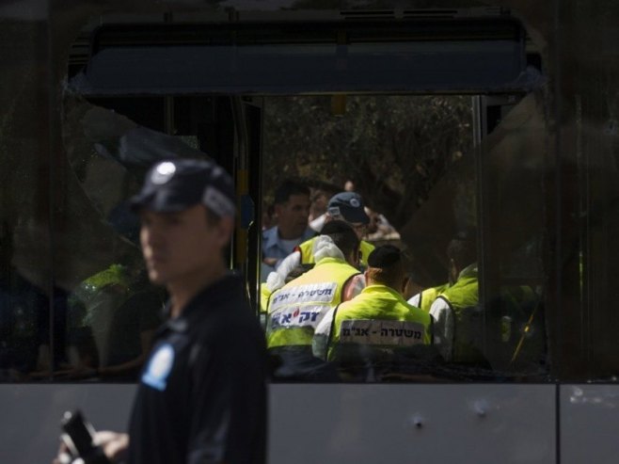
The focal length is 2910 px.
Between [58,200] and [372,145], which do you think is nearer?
[58,200]

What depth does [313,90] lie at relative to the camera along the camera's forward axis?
10187 mm

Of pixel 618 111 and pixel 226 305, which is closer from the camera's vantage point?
pixel 226 305

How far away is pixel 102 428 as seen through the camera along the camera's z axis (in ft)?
33.1

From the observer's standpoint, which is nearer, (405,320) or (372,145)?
(405,320)

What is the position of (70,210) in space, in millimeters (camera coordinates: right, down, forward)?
(-848, -77, 10289)

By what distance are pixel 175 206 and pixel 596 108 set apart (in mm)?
4306

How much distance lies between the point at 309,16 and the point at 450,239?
2908 mm

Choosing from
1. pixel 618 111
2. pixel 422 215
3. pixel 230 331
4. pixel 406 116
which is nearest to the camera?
pixel 230 331

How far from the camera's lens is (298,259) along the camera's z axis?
668 inches

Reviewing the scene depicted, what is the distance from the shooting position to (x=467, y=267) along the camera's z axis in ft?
35.6

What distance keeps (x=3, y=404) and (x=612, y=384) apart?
2140 mm

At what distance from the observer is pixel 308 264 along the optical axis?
15.8 m

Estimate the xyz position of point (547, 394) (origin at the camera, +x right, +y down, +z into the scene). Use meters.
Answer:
(0.82, 0.56, 10.00)

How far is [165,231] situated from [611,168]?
4286 millimetres

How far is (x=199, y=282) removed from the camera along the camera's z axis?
19.6 feet

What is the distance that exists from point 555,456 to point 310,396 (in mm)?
873

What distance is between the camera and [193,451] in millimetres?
5660

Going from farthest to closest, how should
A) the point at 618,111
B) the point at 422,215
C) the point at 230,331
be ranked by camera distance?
the point at 422,215 > the point at 618,111 > the point at 230,331

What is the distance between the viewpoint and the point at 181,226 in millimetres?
5914

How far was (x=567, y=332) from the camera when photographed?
32.9 feet

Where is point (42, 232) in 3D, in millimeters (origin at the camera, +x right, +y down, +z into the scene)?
(-943, 3, 10281)

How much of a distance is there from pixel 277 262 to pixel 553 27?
9911mm
